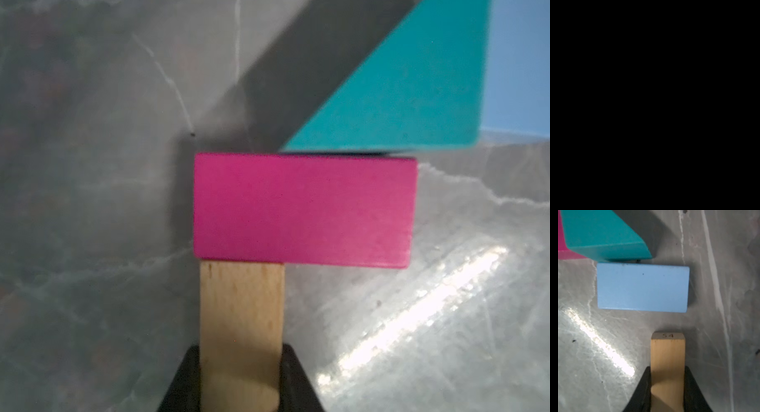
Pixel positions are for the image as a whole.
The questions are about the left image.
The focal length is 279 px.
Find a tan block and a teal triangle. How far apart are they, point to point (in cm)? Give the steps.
Tan block: at (241, 309), depth: about 8.0 cm
Teal triangle: at (415, 80), depth: about 6.2 cm
Difference in the image plane: about 6.7 cm
Depth difference = 8.0 - 6.2 = 1.8 cm
Straight-line distance = sqrt(difference in the image plane^2 + depth difference^2) = sqrt(6.7^2 + 1.8^2) = 6.9 cm
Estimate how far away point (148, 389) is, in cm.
10.3
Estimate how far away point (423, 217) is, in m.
0.089
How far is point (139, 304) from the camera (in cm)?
10.0
